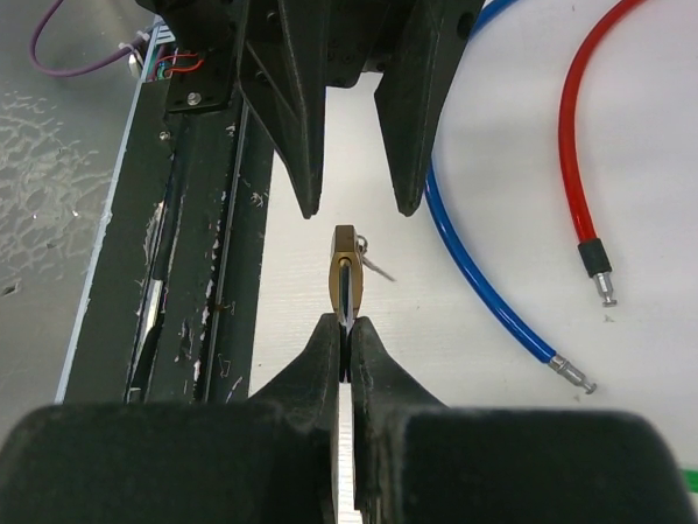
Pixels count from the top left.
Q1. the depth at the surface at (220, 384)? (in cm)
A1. 37.5

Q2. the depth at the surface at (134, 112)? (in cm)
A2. 49.5

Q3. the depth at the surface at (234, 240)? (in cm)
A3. 42.1

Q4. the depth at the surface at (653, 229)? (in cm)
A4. 33.8

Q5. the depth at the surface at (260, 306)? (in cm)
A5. 38.0

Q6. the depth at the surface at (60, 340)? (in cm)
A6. 40.6

